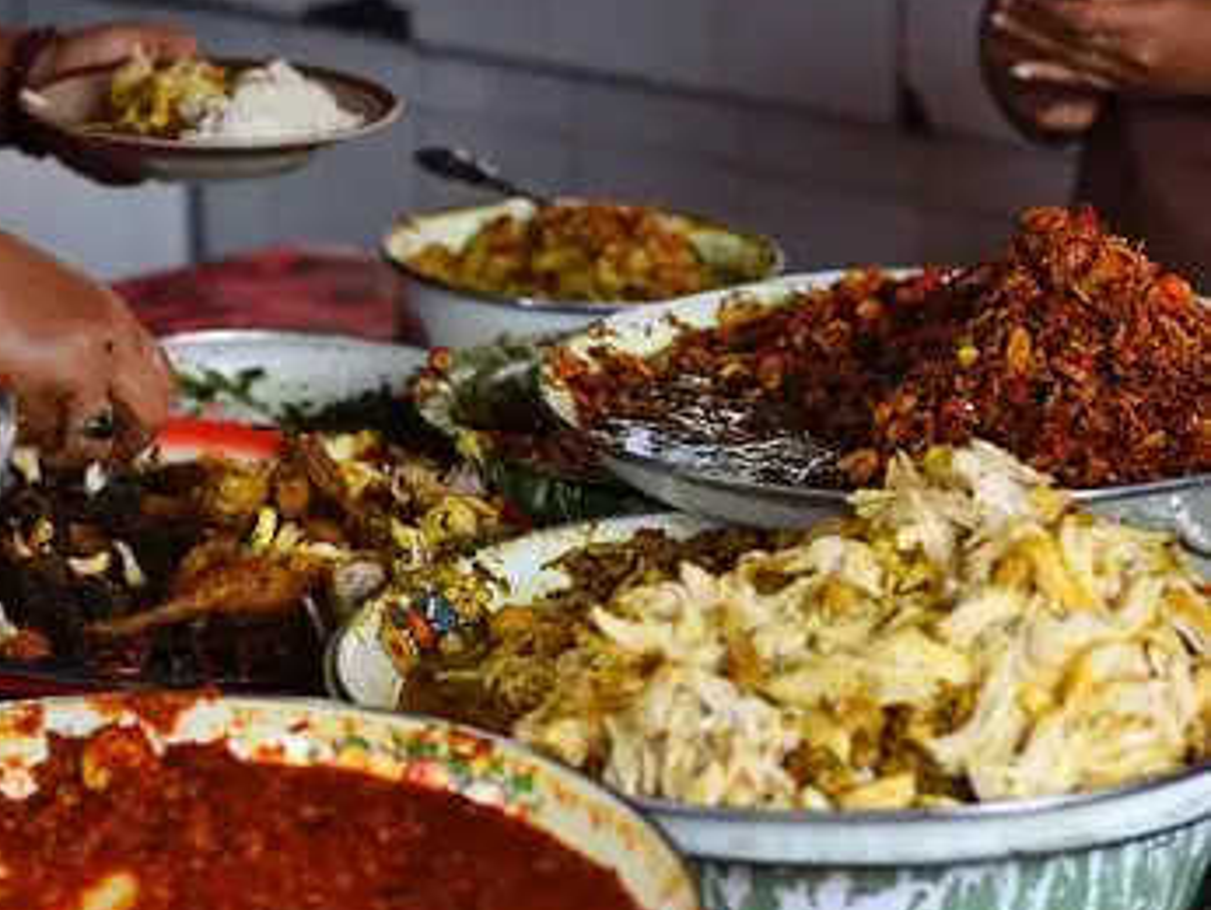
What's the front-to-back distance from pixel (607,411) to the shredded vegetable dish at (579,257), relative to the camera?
0.43 metres
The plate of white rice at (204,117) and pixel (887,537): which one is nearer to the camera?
pixel (887,537)
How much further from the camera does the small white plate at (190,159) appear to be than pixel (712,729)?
0.68 metres
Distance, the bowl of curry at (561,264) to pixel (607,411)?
0.45 metres
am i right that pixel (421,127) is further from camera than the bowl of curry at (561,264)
yes
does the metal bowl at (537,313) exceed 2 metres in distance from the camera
yes
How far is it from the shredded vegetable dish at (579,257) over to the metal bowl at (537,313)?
0.15 metres
